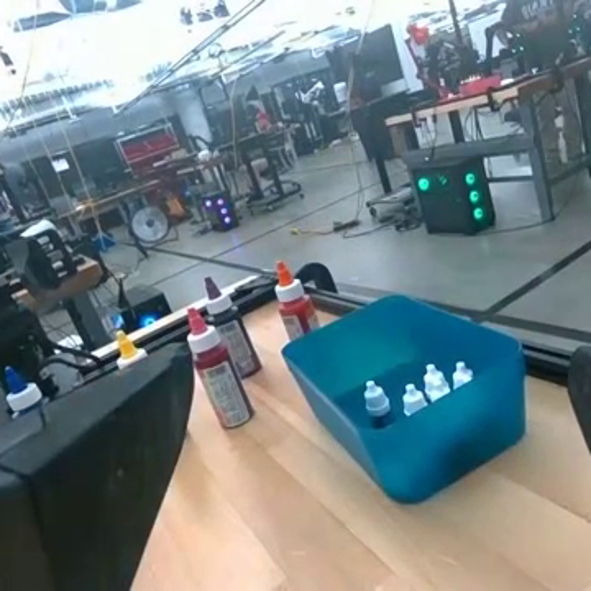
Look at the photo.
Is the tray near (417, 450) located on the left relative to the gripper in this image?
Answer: Nope.
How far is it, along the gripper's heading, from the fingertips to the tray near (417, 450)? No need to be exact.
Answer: Around 7 in forward.
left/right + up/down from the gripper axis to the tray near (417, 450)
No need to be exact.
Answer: You'd move 2 in right and 6 in down.
